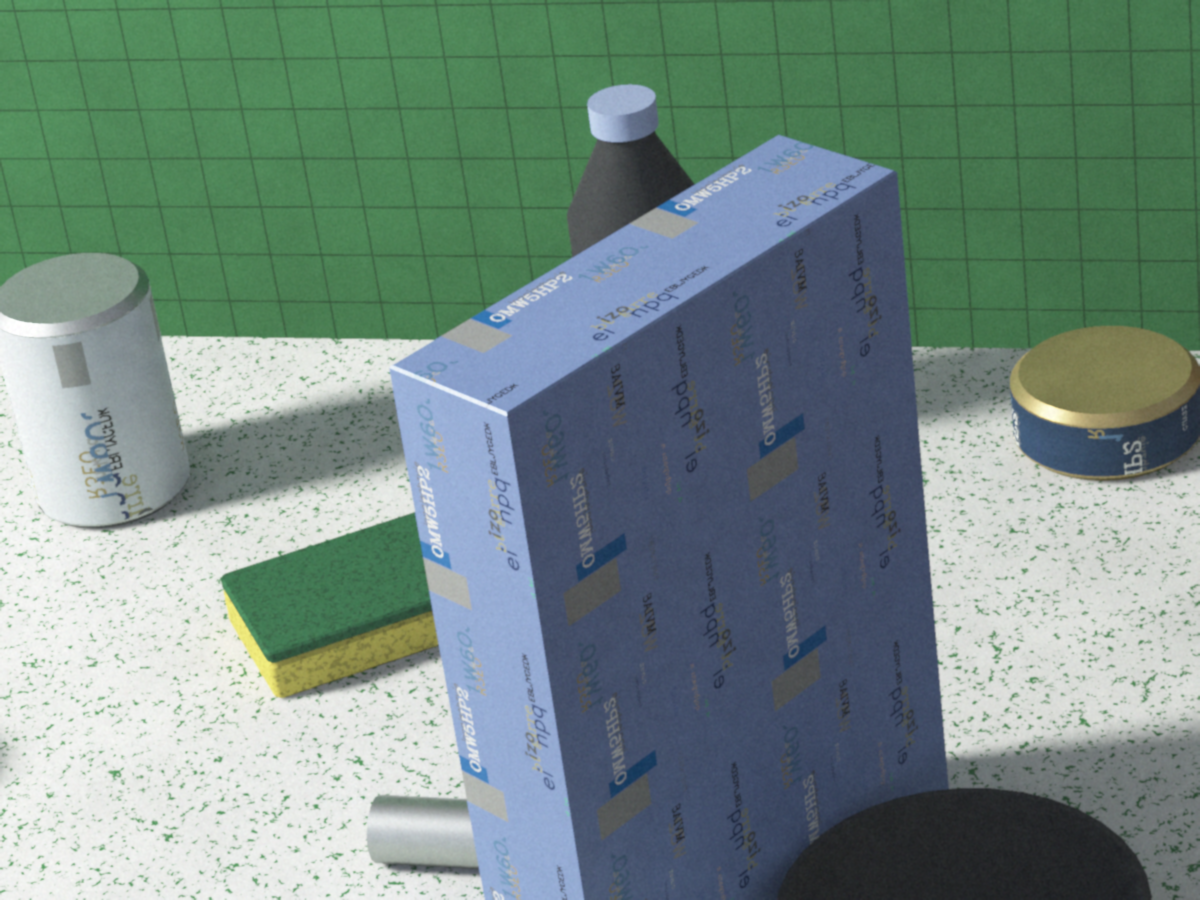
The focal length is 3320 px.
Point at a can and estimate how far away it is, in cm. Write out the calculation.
Position in the image: (91, 390)
Edge pixels: (60, 256), (119, 525)
Apparent size = sqrt((119 - 60)**2 + (525 - 256)**2) = 275 px
Real size ~ 12.8 cm
Depth = focal length * real size / apparent size = 3320 * 12.8 / 275 = 154.5 cm
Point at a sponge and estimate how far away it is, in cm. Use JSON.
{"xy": [334, 606], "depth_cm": 142.1}
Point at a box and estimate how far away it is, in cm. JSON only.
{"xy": [684, 540], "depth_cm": 111.5}
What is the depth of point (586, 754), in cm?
111.2
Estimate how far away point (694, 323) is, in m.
1.09
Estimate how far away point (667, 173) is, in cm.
146.4
